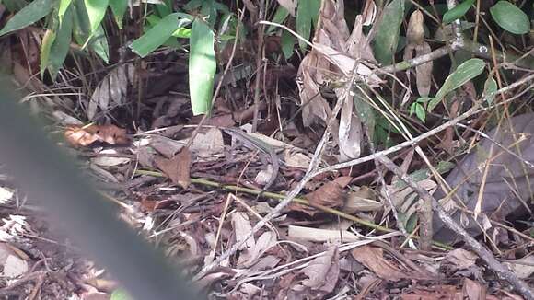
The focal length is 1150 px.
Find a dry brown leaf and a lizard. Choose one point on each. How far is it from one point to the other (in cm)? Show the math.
Dry brown leaf: pixel (312, 90), depth ≈ 212.0 cm
Lizard: pixel (260, 147), depth ≈ 221.6 cm
Offset in the image plane ≈ 14.3 cm
Depth offset = 221.6 - 212.0 = 9.6 cm
Total distance = √(offset in the image plane² + depth offset²) = √(14.3² + 9.6²) = 17.2 cm
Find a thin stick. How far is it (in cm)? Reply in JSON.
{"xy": [282, 198], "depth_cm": 211.2}
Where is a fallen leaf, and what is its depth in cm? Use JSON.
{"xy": [349, 127], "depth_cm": 208.0}
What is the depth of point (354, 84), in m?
2.011
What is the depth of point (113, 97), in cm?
233.6
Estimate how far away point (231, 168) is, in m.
2.203
